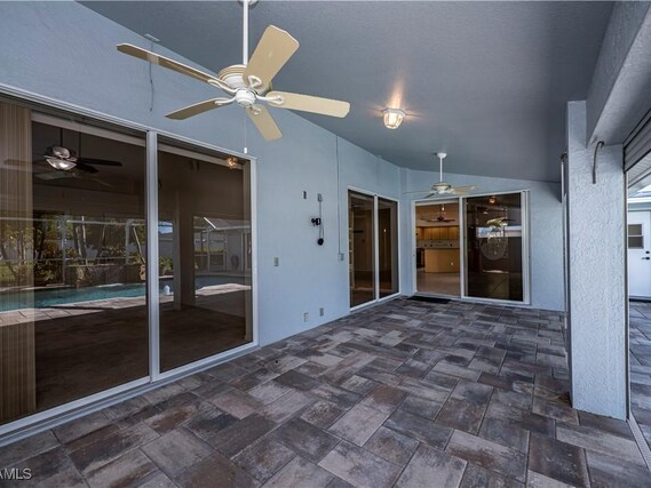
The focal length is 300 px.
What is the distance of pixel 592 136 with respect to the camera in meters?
2.02

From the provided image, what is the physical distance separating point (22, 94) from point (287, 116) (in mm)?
2617

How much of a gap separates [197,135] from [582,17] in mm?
2973

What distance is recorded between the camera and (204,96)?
299 centimetres

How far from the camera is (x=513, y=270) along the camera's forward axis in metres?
5.75

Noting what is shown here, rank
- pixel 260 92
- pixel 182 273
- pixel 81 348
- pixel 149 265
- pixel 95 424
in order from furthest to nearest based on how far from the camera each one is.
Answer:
pixel 182 273 → pixel 81 348 → pixel 149 265 → pixel 95 424 → pixel 260 92

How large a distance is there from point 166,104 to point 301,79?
1278 millimetres

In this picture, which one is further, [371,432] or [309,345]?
[309,345]

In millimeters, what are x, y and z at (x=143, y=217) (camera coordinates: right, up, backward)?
(-1675, 241, -2677)

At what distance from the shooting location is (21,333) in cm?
200

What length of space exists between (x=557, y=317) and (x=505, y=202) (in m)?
2.19

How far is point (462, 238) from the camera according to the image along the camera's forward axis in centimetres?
619

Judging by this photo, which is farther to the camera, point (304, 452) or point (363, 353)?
point (363, 353)

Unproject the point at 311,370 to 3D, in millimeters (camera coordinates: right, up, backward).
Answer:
(-140, -1253, -2911)

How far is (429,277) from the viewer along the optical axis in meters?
9.90

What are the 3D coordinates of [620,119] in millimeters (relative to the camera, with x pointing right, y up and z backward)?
(1710, 723, -1755)

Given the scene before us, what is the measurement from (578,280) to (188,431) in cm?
300

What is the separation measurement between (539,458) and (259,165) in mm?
3509

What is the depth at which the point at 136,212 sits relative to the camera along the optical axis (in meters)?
2.91

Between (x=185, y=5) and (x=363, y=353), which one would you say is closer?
(x=185, y=5)

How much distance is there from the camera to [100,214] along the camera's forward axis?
327cm

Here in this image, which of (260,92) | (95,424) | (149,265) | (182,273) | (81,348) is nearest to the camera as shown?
(260,92)

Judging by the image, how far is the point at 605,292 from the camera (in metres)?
2.17
